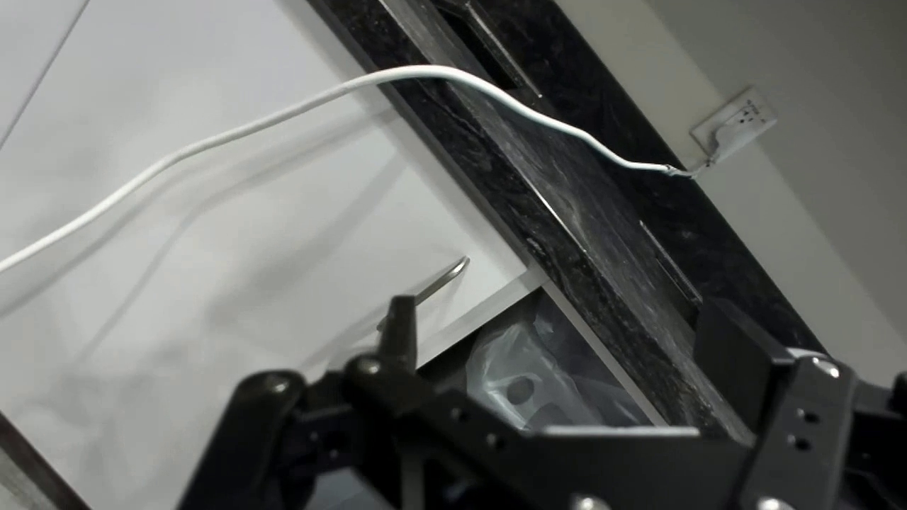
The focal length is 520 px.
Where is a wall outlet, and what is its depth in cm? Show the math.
Position in the image: (745, 117)
Opposite edges: (721, 107), (747, 143)
Size in pixels = sqrt((747 - 721)^2 + (143 - 107)^2) = 44 px
Real size: about 7.8 cm
Depth = focal length * real size / size in pixels = 520 * 7.8 / 44 = 92.2 cm
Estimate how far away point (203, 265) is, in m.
0.537
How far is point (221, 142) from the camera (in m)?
0.482
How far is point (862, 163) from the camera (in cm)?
89.7
